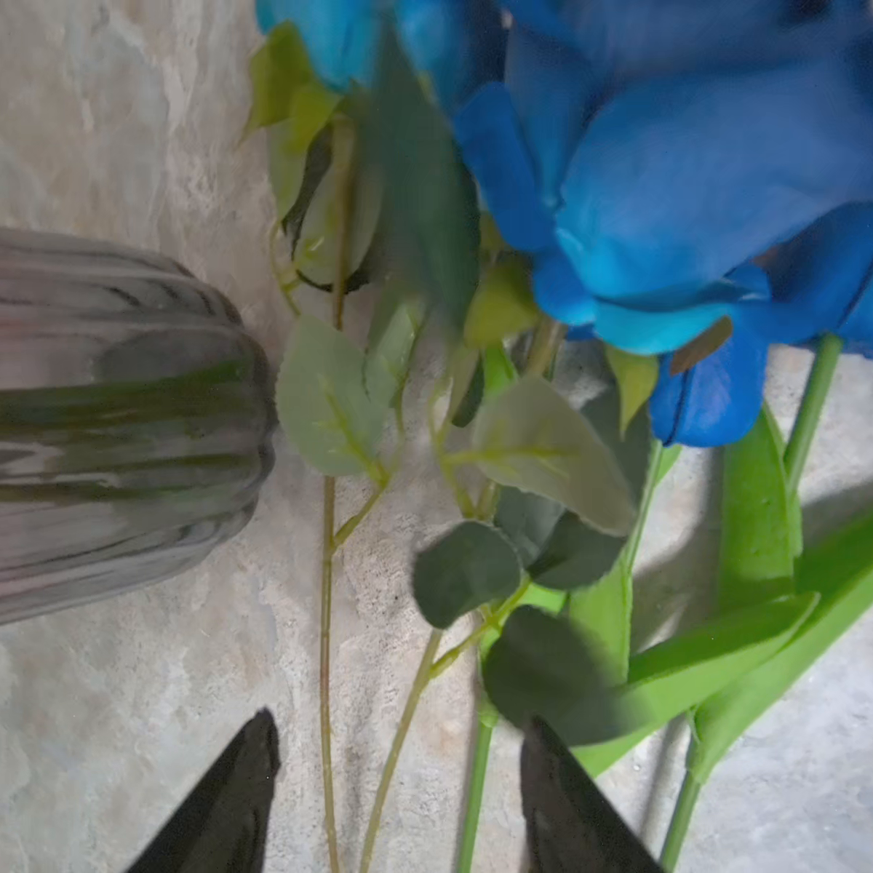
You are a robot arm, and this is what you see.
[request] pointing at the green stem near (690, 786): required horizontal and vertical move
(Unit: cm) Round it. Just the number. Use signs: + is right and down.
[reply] [9, 6]
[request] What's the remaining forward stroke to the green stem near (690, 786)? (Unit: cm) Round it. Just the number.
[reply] 3
